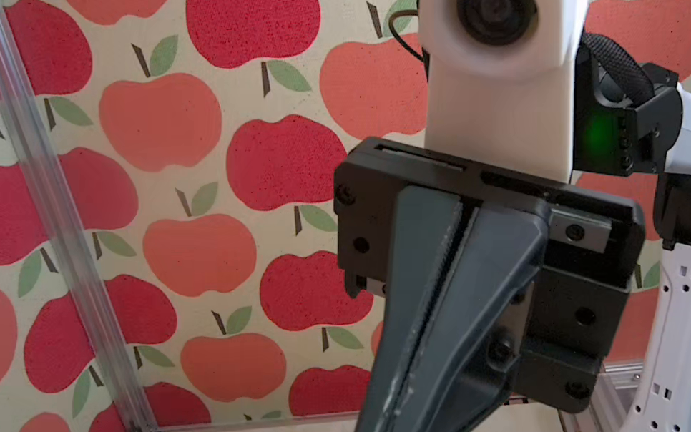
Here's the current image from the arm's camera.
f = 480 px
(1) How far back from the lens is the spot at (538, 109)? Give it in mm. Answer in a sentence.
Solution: That's 134 mm.
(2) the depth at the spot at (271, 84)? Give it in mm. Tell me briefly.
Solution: Approximately 692 mm.
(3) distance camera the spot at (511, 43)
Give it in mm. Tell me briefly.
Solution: Approximately 108 mm.
